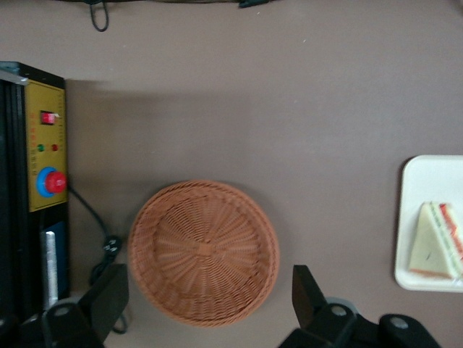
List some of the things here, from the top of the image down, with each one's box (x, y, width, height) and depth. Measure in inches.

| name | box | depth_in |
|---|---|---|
| black yellow control box | [0, 62, 69, 257] | 19.9 |
| white rectangular plate | [395, 155, 68, 137] | 21.0 |
| brown wicker basket | [129, 181, 150, 146] | 22.7 |
| sandwich | [409, 202, 54, 77] | 19.3 |

